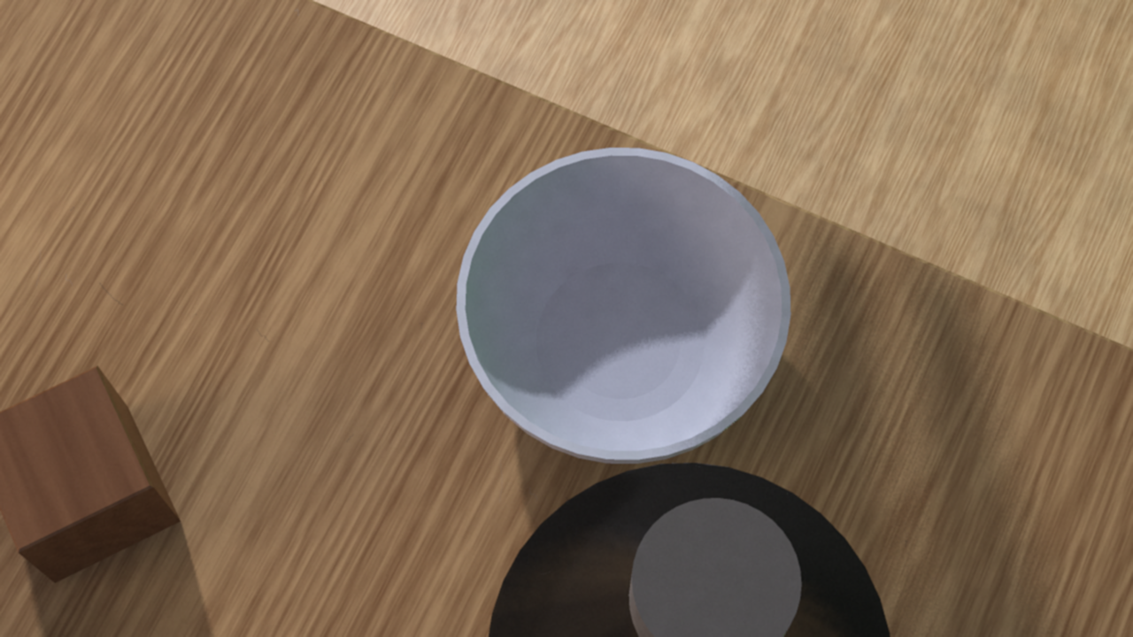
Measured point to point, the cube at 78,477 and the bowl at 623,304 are twenty centimetres apart.
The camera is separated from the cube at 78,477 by sixty-one centimetres.
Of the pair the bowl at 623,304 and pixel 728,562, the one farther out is the bowl at 623,304.
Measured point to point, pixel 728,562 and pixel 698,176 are thirty-three centimetres apart.
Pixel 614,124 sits one hundred sixty-three centimetres from the camera.
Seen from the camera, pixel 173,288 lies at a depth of sixty-eight centimetres.
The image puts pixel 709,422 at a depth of sixty-four centimetres.
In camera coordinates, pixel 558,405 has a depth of sixty-six centimetres.
